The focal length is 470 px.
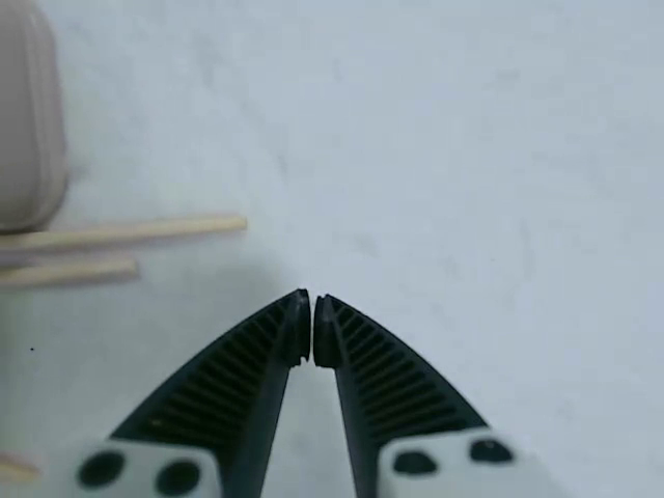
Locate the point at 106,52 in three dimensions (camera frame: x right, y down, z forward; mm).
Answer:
(-75, -62, 148)

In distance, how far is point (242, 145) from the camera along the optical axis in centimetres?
15.1

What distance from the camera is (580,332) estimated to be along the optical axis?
0.516 feet

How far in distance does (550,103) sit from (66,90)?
0.503 ft

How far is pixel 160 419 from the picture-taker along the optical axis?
88 millimetres

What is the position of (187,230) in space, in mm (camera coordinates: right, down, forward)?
(-51, -6, 153)

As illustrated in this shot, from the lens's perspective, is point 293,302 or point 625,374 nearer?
point 293,302

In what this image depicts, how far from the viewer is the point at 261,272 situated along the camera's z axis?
15.5 cm

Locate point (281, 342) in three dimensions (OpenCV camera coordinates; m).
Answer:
(-0.015, 0.023, 0.113)

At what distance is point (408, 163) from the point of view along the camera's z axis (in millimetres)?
151

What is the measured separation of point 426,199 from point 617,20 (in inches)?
3.16

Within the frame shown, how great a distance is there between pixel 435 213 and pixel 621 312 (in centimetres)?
7.1

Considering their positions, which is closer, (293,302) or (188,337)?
(293,302)

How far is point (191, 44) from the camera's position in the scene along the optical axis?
0.147 meters

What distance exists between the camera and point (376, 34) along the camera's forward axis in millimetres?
146

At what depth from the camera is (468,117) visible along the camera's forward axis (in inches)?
5.86

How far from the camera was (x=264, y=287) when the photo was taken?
0.156 m

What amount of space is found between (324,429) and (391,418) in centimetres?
7.9

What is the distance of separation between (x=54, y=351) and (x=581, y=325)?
0.582 ft

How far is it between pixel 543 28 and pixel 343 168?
75mm
